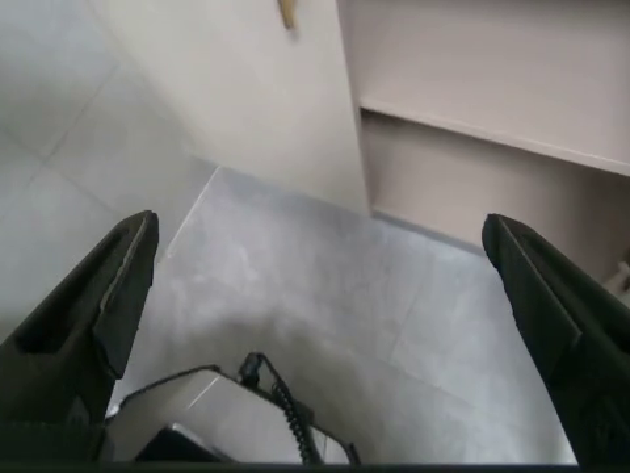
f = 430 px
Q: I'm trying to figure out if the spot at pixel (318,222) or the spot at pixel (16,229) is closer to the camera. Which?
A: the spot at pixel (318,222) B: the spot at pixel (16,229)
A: B: the spot at pixel (16,229)
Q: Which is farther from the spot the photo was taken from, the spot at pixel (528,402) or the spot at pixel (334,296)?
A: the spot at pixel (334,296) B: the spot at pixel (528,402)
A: A: the spot at pixel (334,296)
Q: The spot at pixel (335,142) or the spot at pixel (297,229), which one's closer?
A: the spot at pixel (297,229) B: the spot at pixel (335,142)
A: B: the spot at pixel (335,142)
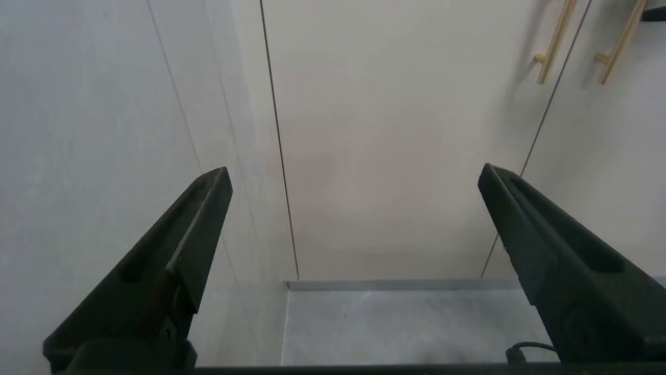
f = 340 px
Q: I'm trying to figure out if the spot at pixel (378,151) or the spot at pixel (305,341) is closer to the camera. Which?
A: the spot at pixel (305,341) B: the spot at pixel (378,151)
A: B: the spot at pixel (378,151)
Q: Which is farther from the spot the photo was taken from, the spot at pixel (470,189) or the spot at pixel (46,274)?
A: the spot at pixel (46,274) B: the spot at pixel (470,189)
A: B: the spot at pixel (470,189)
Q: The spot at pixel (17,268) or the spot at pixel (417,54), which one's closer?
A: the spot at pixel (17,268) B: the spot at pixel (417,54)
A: A: the spot at pixel (17,268)
